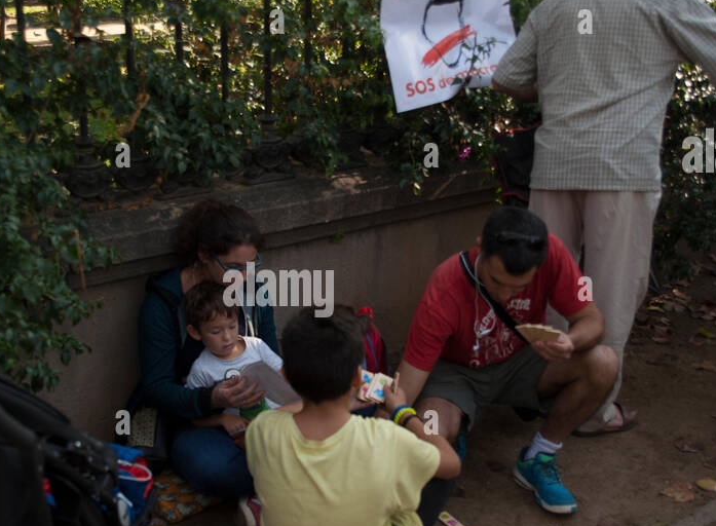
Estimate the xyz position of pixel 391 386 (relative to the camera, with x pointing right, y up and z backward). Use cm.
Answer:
(13, -49, -380)

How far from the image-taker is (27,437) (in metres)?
2.12

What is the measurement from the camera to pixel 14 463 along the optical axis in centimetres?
220

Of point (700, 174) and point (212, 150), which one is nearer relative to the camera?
point (212, 150)

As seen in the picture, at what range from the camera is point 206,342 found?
13.1ft

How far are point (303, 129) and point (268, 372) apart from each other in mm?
1529

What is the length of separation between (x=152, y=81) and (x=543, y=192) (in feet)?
6.27

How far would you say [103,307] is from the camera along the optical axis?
411cm

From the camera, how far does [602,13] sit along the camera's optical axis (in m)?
4.48

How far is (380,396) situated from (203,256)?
0.94 meters

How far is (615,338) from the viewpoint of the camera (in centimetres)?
477

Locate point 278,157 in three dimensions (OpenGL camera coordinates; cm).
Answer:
(-39, 51, -479)

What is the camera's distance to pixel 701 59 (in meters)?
4.47

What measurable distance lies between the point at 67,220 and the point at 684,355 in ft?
12.4

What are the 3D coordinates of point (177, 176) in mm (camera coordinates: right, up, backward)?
(-825, 394, -4425)

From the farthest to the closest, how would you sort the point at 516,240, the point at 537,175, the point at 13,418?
the point at 537,175 > the point at 516,240 > the point at 13,418

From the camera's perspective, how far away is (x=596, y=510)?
169 inches

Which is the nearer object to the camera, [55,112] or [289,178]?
[55,112]

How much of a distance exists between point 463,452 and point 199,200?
5.32 ft

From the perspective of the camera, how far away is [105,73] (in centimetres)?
402

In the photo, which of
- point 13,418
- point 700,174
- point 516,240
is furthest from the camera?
point 700,174

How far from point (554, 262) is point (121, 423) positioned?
198 cm

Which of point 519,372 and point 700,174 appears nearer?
point 519,372
